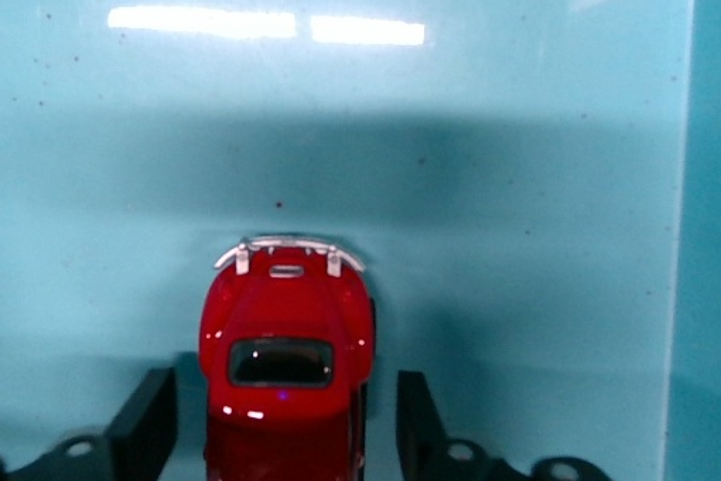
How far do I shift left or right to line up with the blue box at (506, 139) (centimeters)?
6.0 cm right to line up with the blue box at (506, 139).
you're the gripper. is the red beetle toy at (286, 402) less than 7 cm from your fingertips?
Yes.
